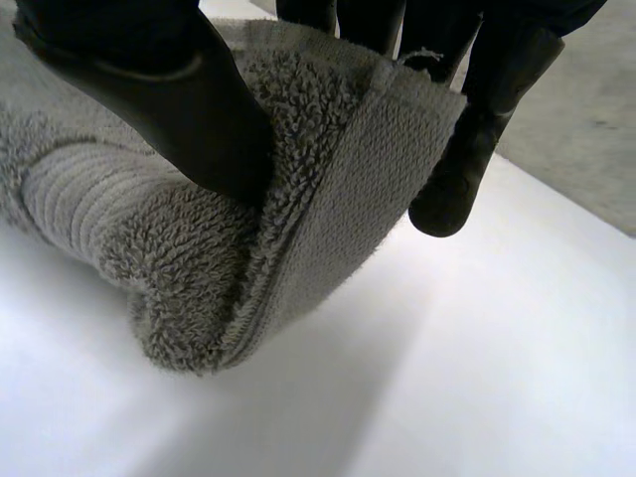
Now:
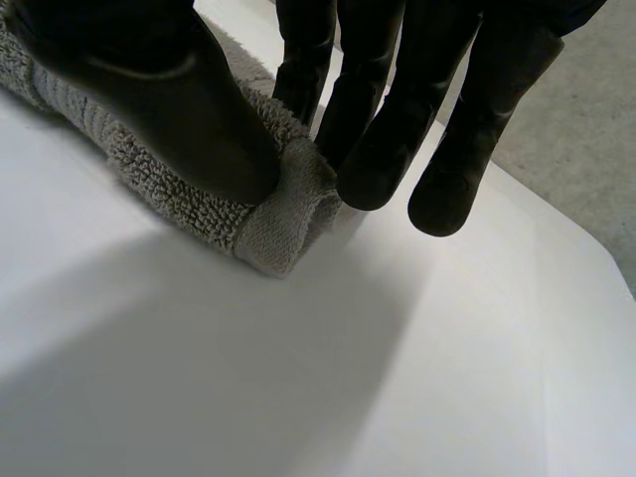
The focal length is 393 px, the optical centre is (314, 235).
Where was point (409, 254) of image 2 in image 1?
[527, 367]
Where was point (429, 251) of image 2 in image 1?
[541, 358]
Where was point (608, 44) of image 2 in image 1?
out of view
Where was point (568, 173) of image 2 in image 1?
out of view
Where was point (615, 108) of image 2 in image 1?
out of view
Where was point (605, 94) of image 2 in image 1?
out of view
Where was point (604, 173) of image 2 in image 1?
out of view
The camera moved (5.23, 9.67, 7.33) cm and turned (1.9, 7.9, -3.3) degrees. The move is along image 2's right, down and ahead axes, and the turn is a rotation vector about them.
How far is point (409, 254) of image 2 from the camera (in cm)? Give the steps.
Match in image 1: (527, 367)
Lens distortion: small
Without the rotation = (527, 367) rotated by (-1.9, -7.9, 3.3) degrees = (456, 383)
Parallax in y = 383 - 254 = 129 px
Pixels from centre = 383 - 235 = 148 px
Depth = (focal length * move down - pixels from centre * move ahead) / parallax = (393 * 9.67 - 148 * 7.33) / 129 = (3800.31 - 1084.84) / 129 = 2715.47 / 129 = 21.1 cm
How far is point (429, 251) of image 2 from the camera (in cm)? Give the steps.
Match in image 1: (541, 358)
Lens distortion: small
Without the rotation = (541, 358) rotated by (-1.9, -7.9, 3.3) degrees = (469, 375)
Parallax in y = 375 - 251 = 124 px
Pixels from centre = 375 - 235 = 140 px
Depth = (focal length * move down - pixels from centre * move ahead) / parallax = (393 * 9.67 - 140 * 7.33) / 124 = (3800.31 - 1026.2) / 124 = 2774.11 / 124 = 22.4 cm
